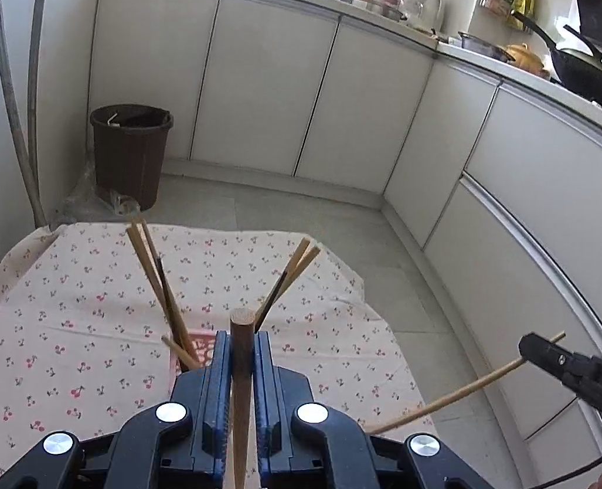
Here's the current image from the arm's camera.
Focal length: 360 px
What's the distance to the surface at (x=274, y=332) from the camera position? About 0.501 m.
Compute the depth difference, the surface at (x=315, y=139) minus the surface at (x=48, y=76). About 0.645 m.
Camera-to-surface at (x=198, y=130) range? About 1.203 m.
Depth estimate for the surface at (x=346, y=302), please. About 0.596 m.
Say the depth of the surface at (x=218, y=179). About 1.343 m.
